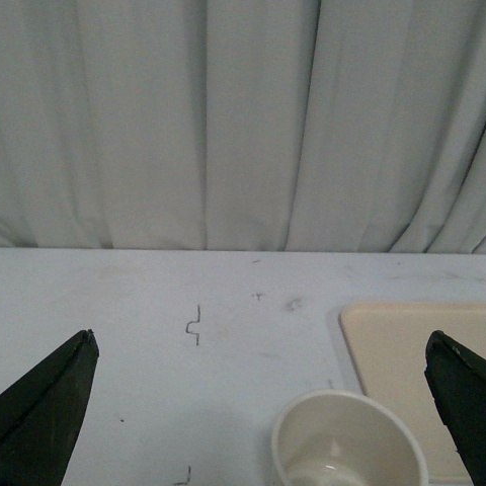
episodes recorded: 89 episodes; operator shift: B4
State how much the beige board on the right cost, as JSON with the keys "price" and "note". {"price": null, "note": "can't tell from the photo"}
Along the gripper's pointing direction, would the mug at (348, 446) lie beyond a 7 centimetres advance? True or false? true
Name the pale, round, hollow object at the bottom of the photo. A cup or mug
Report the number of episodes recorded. 89 episodes
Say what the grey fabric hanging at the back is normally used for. Covering a window or screening off an area
